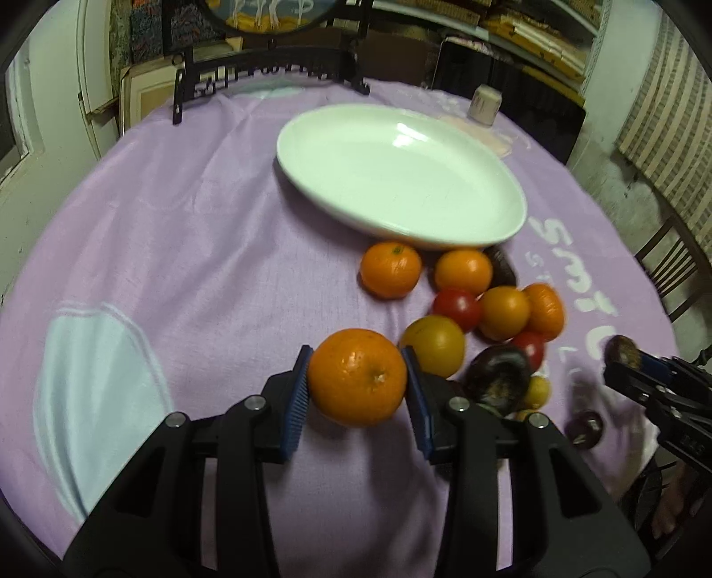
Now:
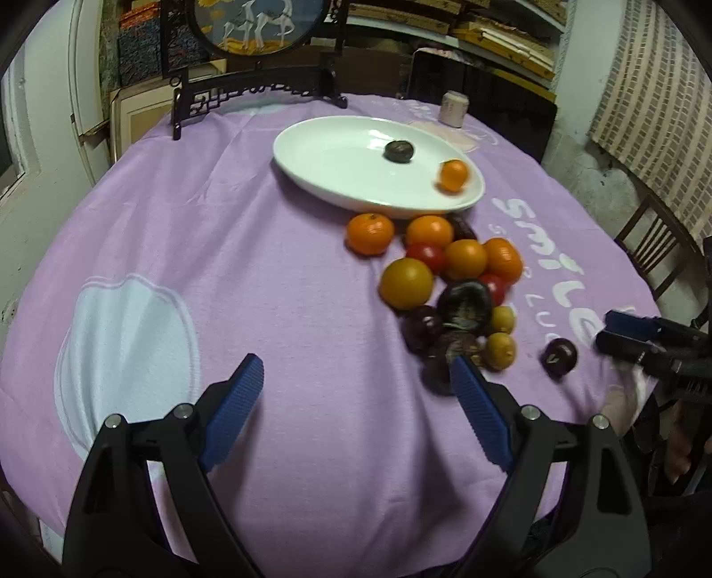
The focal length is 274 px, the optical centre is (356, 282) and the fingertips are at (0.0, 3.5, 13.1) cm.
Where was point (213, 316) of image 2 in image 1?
[190, 377]
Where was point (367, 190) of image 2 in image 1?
[390, 211]
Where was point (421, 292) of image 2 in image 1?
[450, 363]
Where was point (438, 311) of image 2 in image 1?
[467, 386]
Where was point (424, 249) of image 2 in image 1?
[457, 299]
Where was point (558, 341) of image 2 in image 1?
[588, 415]
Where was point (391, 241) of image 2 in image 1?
[417, 281]
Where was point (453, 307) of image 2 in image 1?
[485, 383]
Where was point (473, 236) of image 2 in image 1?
[513, 278]
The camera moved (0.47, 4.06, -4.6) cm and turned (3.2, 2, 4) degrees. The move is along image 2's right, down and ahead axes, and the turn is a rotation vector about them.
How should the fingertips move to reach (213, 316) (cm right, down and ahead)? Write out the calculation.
In image 1: (190, 377)
Lens distortion: too large to triangulate
Estimated depth ≈ 16.1 cm
Right of the camera ≈ -9.3 cm
Down from the camera ≈ 2.2 cm
Offset = (right, down, depth) - fingertips = (-9.3, 2.2, 16.1) - (0.0, 3.5, 13.1) = (-9.3, -1.3, 3.0) cm
Would the fingertips close on that exact spot? no
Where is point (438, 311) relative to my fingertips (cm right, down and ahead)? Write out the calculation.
In image 1: (467, 386)
Lens distortion: too large to triangulate
Estimated depth ≈ 18.0 cm
Right of the camera ≈ 5.6 cm
Down from the camera ≈ 2.0 cm
Offset = (right, down, depth) - fingertips = (5.6, 2.0, 18.0) - (0.0, 3.5, 13.1) = (5.6, -1.5, 4.9) cm
Would the fingertips close on that exact spot? no
